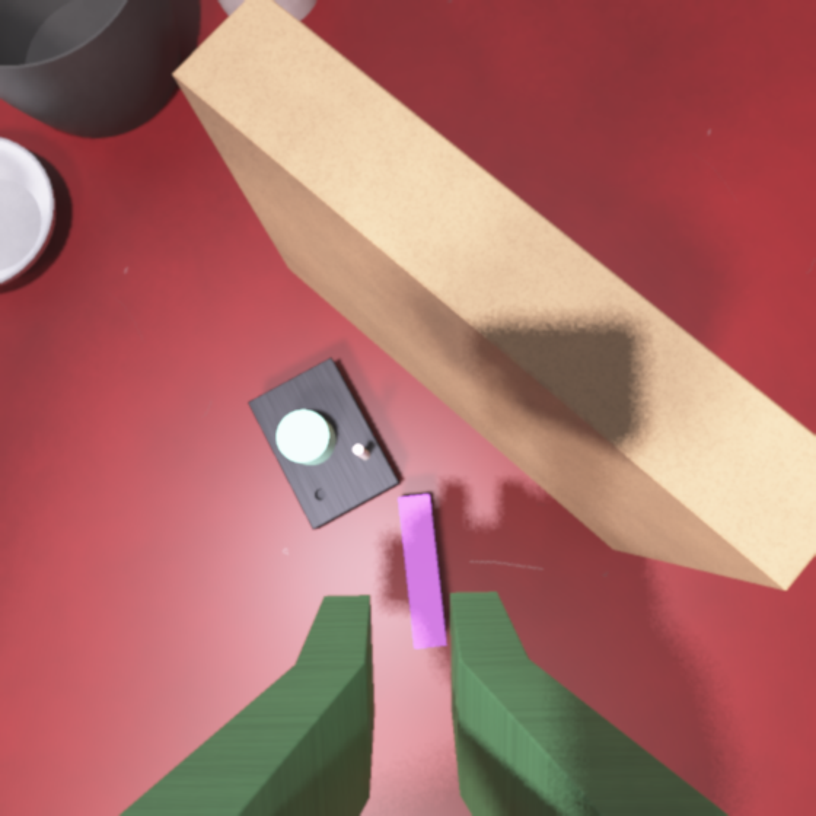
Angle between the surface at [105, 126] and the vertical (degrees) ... 15
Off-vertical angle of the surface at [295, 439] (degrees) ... 90
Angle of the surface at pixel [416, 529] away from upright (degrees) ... 90
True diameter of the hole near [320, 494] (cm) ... 0.5
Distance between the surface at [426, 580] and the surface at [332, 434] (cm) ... 7.9
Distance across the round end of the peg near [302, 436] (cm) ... 2.2
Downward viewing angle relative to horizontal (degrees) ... 82
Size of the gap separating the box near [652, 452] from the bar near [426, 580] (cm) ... 3.9
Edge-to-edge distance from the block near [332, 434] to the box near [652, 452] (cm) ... 2.1
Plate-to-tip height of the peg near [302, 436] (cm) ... 2.2
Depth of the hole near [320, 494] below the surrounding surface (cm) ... 0.6
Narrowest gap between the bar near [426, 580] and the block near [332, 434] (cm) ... 0.6
